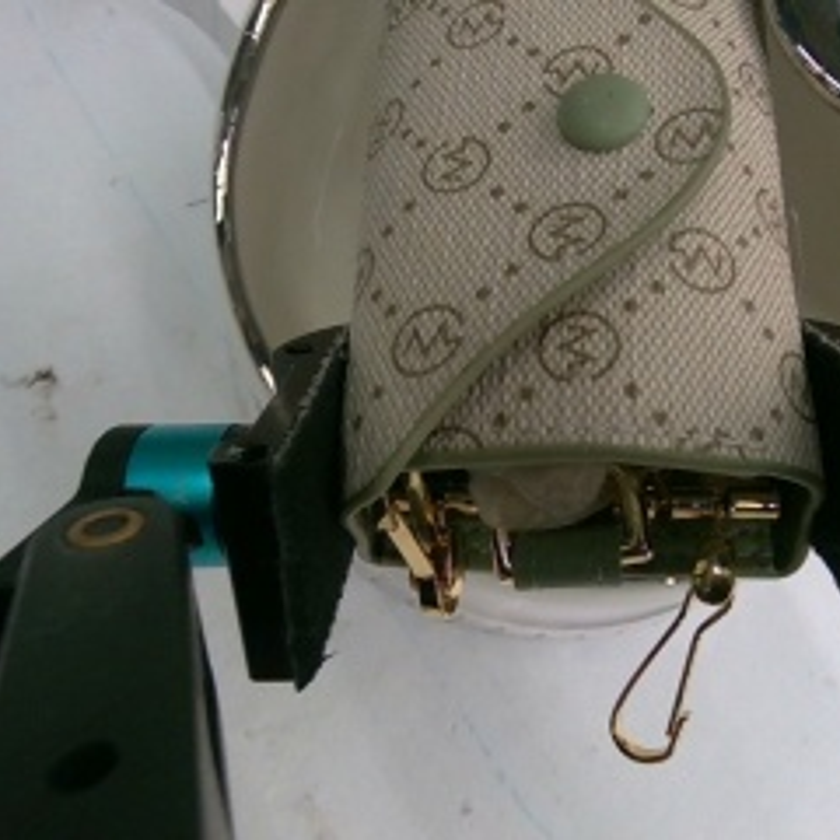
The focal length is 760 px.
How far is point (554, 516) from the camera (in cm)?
9.1
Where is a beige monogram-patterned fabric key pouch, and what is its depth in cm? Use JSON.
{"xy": [579, 386], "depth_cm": 8.5}
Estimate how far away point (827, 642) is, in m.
0.215
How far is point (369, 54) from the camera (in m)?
0.131
